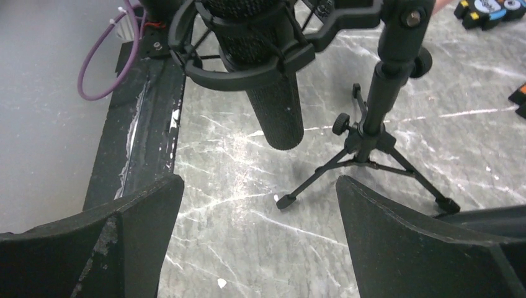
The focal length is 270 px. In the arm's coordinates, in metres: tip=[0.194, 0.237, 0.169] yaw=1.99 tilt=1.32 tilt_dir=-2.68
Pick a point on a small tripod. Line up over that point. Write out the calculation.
Small tripod: at (372, 143)
Going straight down, the gripper lands at: (289, 228)
Error right in the picture ≈ 0.083 m
Error up in the picture ≈ 0.057 m
Picture right, in the arm's axes = (cos(yaw), sin(yaw)) = (cos(1.99), sin(1.99)) = (-0.407, 0.913)
Picture up, in the arm's axes = (-sin(yaw), cos(yaw)) = (-0.913, -0.407)
Move = error right × picture right + error up × picture up = 0.083 × (-0.407, 0.913) + 0.057 × (-0.913, -0.407) = (-0.086, 0.053) m
Goal = tip + move = (0.194, 0.237) + (-0.086, 0.053) = (0.108, 0.290) m
Distance to move = √((-0.086)² + 0.053²) = 0.101 m
Lined up already (within 0.02 m)? 0.101 ≥ 0.02, so no
